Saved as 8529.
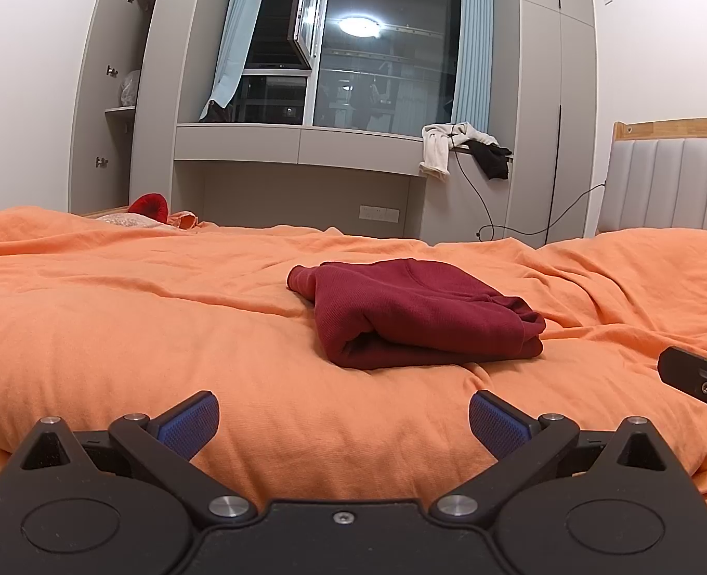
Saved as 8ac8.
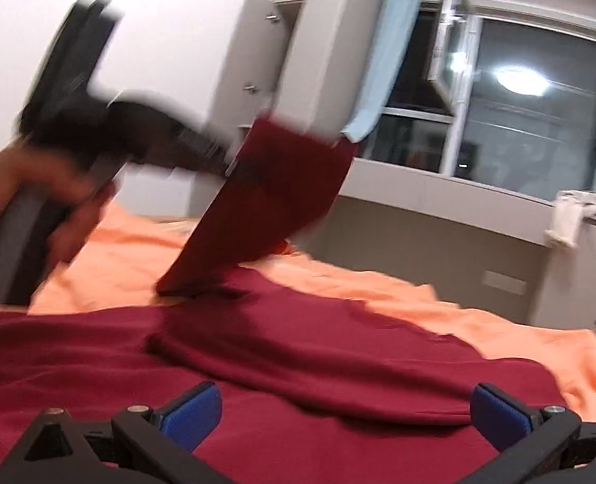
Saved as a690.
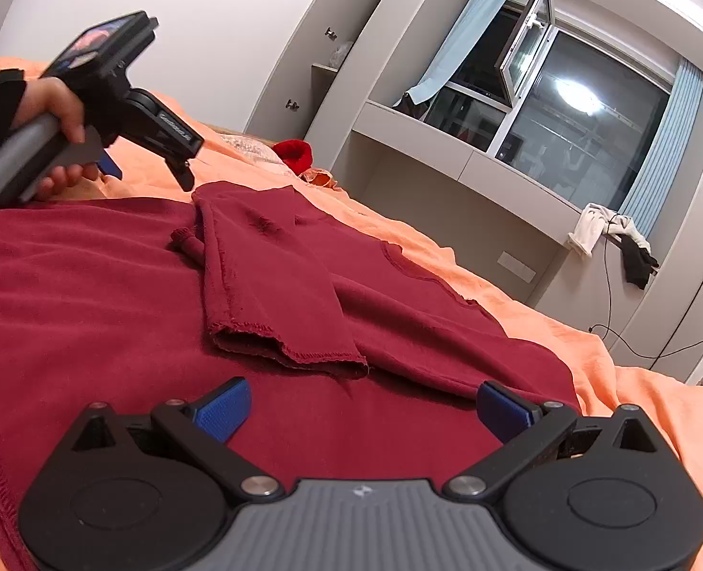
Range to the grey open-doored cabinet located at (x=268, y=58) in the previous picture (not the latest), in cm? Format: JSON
{"value_cm": 247.7}
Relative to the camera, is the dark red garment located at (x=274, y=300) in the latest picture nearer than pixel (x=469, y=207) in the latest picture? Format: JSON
{"value": true}
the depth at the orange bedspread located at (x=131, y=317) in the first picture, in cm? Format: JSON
{"value_cm": 29.4}
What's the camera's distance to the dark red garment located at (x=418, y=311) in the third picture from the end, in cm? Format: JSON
{"value_cm": 30.0}
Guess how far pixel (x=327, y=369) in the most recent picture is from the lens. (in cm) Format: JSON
{"value_cm": 18.6}
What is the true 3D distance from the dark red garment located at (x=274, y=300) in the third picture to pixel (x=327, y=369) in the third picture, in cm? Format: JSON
{"value_cm": 6.3}
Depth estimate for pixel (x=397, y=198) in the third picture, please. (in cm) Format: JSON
{"value_cm": 238.9}
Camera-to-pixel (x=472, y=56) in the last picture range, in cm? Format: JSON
{"value_cm": 213.9}
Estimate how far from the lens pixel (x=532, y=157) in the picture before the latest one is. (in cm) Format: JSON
{"value_cm": 226.0}
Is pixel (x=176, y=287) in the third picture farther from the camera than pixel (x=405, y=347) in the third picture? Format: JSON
{"value": false}
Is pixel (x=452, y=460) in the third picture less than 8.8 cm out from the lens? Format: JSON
{"value": false}
